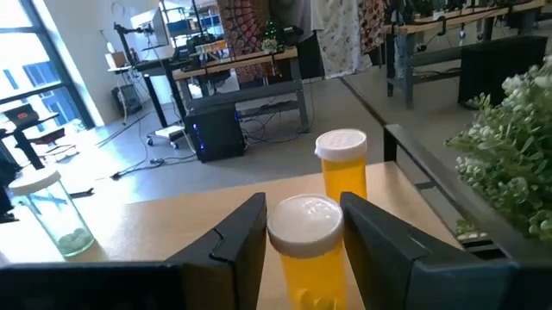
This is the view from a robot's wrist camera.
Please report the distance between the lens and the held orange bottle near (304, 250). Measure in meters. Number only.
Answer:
0.09
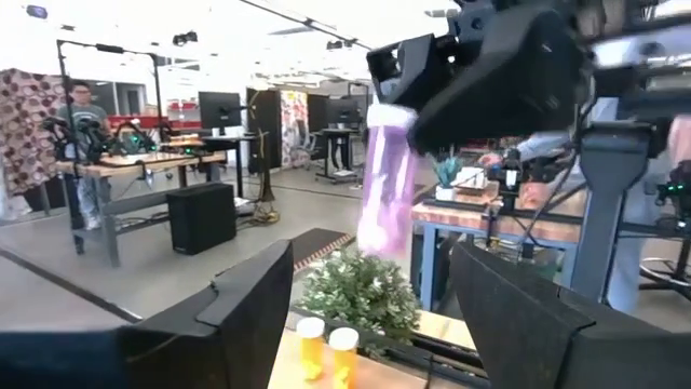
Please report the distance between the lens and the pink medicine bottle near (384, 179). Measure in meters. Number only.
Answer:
0.11
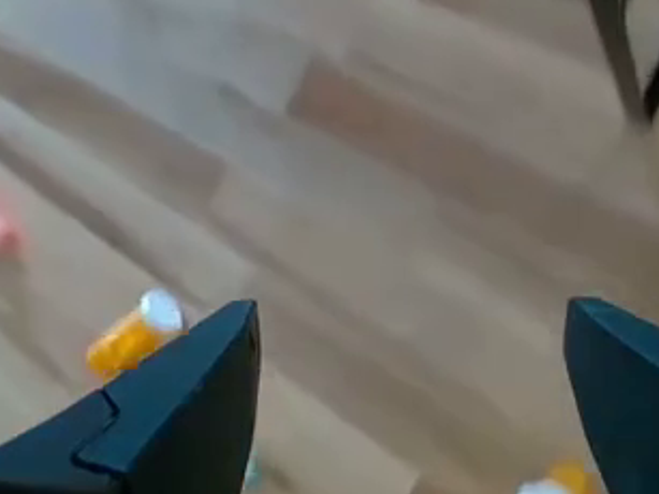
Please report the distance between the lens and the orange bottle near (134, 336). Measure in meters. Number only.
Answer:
0.44
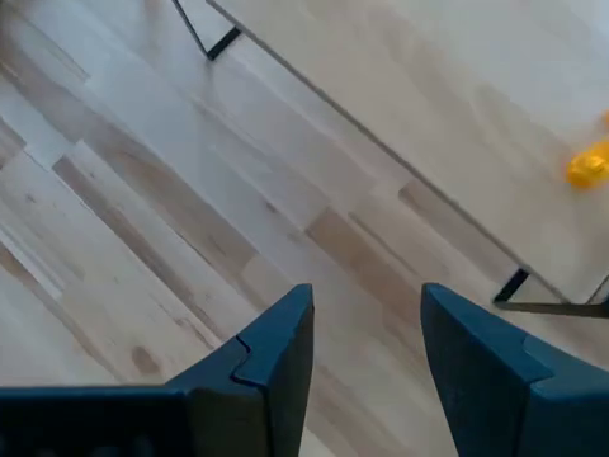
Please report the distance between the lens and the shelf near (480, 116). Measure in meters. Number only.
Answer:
0.27
